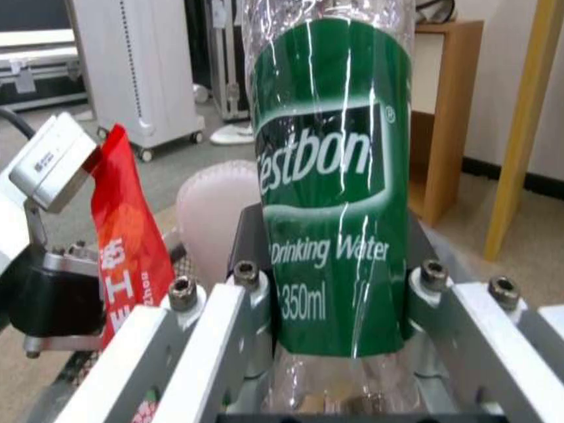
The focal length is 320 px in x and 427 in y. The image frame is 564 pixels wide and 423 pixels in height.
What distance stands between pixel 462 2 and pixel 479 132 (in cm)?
37.0

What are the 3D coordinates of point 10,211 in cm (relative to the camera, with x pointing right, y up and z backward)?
(-14.9, 0.0, -17.9)

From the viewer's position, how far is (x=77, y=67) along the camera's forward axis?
244.9cm

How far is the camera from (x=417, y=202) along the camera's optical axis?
0.936 meters

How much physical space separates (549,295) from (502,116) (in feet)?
2.028

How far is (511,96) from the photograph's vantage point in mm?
1113

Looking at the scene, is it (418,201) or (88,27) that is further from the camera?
(88,27)

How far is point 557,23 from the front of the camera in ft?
2.593

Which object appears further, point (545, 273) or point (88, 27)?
point (88, 27)

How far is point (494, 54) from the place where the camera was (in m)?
1.124

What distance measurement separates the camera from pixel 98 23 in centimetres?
146.9

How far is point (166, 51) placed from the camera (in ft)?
4.756

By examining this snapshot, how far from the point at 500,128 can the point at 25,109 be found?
285.4cm

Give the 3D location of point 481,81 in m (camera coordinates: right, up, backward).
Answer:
(0.752, 0.368, -1.171)

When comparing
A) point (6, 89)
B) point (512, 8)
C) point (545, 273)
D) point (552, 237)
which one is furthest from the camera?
point (6, 89)

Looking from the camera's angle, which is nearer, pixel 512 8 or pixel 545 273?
pixel 545 273

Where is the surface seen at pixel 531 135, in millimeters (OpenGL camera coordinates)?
(732, 168, -905)

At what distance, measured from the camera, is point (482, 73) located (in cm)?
116.4

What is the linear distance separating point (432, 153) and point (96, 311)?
86.4cm

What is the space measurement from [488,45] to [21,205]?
138.2 cm

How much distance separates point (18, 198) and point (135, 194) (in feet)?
0.202

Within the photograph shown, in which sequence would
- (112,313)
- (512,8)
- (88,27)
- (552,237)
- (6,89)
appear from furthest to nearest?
(6,89), (88,27), (512,8), (552,237), (112,313)

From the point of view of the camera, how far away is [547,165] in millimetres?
1075
